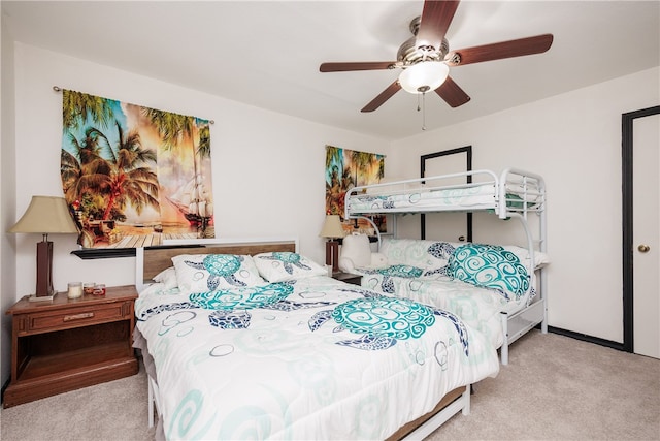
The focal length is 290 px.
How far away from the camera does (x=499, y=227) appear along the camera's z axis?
3.40 meters

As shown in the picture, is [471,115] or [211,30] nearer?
[211,30]

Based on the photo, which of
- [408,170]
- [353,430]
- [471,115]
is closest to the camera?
[353,430]

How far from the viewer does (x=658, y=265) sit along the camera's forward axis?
245 cm

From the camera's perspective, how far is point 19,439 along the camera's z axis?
153 centimetres

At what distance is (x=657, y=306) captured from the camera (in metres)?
2.45

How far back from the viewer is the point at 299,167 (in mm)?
3572

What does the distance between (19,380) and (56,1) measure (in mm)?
2317

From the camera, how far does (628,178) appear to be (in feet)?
8.40

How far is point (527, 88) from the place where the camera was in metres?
2.80

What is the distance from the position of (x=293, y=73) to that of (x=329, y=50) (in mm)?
470

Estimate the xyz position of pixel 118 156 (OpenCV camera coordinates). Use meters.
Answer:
(-1.74, -0.53, 2.40)

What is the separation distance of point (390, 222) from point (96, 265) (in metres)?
3.51

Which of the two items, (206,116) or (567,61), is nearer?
(567,61)

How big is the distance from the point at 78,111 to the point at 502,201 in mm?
3424

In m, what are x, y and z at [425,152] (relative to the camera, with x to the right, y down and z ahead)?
(1.36, -0.97, 4.15)

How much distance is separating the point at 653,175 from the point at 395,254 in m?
2.42

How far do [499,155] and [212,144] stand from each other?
3.20 m

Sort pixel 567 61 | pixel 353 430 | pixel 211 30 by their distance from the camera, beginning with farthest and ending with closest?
pixel 567 61 > pixel 211 30 > pixel 353 430

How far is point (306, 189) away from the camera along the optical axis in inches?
143

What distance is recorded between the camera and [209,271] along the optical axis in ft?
7.53

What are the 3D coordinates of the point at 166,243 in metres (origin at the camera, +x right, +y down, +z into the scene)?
(-1.45, 0.20, 2.59)

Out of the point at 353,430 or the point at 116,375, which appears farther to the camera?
the point at 116,375
